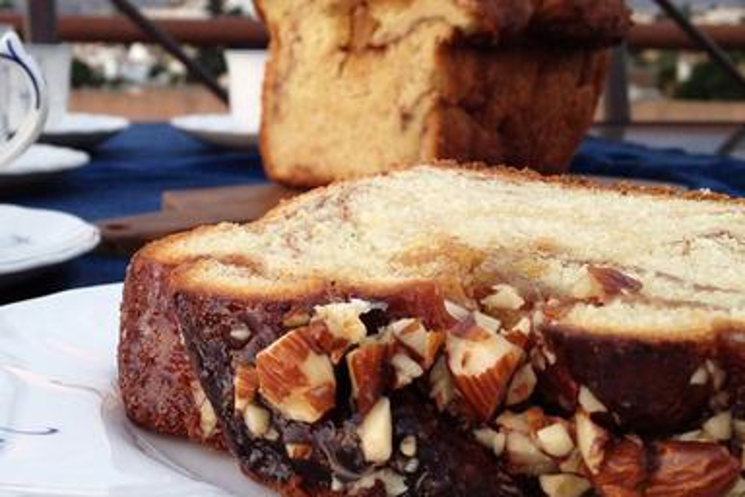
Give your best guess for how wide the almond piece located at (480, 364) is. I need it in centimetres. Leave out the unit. 1.2
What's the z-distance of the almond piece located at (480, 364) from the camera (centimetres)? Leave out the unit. 30.8
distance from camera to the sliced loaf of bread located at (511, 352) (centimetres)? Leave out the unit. 30.8
